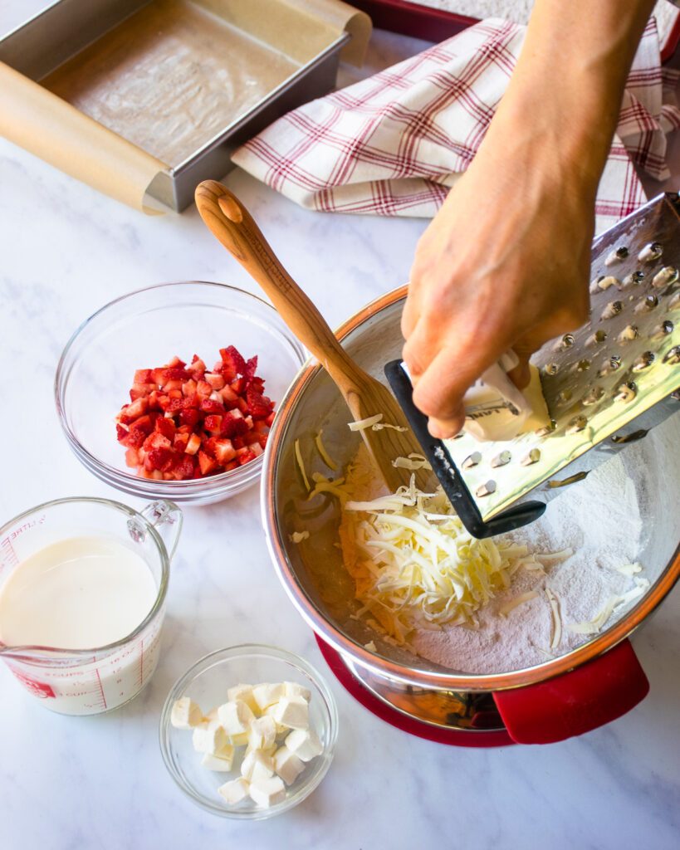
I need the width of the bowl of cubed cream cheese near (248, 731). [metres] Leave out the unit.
0.108

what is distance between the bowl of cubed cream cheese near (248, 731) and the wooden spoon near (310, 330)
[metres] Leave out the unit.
0.252

